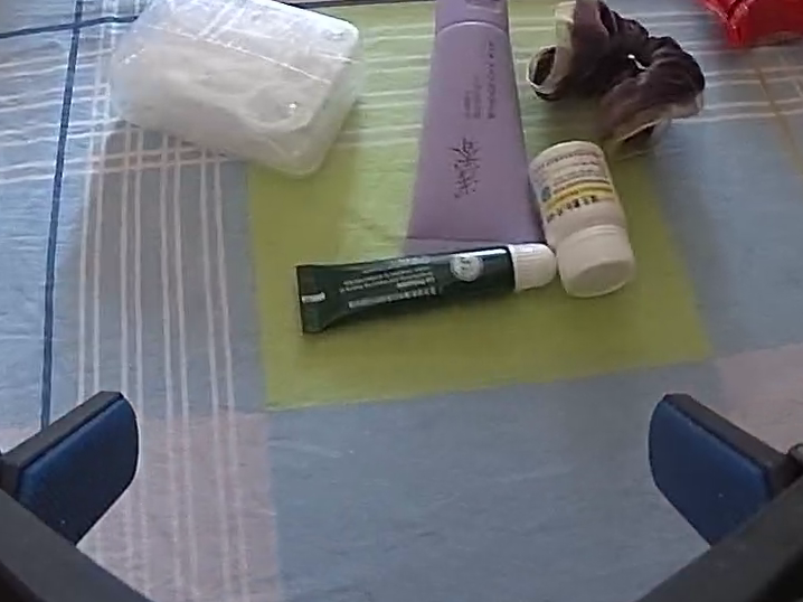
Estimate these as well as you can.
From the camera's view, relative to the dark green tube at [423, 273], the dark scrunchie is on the right.
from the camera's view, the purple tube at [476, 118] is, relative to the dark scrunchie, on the left.
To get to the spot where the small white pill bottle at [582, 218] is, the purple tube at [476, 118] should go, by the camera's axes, 32 mm right, 35 mm down and 27 mm back.
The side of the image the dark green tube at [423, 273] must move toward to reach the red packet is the right.
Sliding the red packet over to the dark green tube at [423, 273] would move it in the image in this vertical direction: down.
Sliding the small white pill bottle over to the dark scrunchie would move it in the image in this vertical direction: up.
